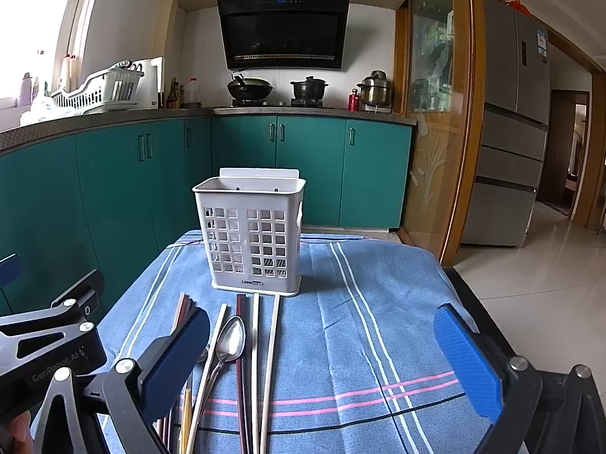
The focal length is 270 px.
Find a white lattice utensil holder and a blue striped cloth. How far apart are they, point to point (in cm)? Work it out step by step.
White lattice utensil holder: pixel (250, 211), depth ≈ 32.8 cm
Blue striped cloth: pixel (374, 418), depth ≈ 21.0 cm
Gap across the image ≈ 24.8 cm
Depth gap = 32.8 - 21.0 = 11.8 cm
Distance = √(gap across the image² + depth gap²) = √(24.8² + 11.8²) = 27.5 cm
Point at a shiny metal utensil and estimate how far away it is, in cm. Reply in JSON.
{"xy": [231, 339], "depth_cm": 27.9}
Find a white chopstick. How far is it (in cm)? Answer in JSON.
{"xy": [277, 298], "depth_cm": 37.0}
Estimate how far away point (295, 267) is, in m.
0.372
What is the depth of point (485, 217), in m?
1.628
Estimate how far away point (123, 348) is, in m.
0.241
